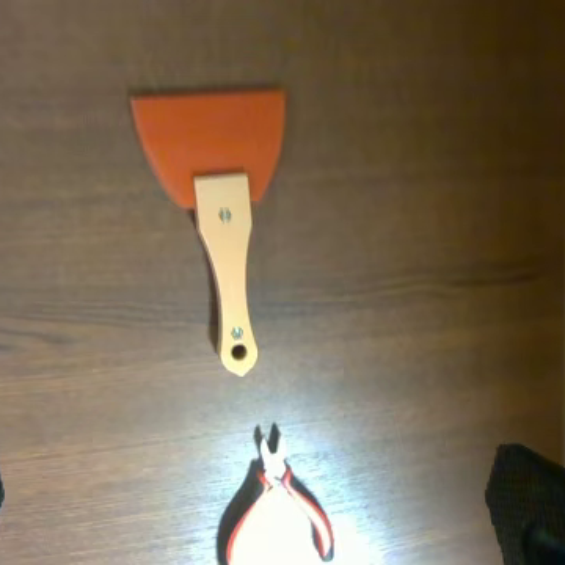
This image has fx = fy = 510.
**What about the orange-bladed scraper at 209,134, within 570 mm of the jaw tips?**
yes

